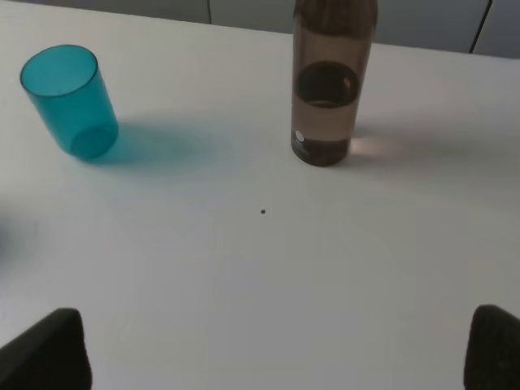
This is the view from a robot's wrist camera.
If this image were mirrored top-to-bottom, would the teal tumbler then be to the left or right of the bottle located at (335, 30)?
Left.

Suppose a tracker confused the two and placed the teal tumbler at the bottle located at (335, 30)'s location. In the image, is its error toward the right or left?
Right.

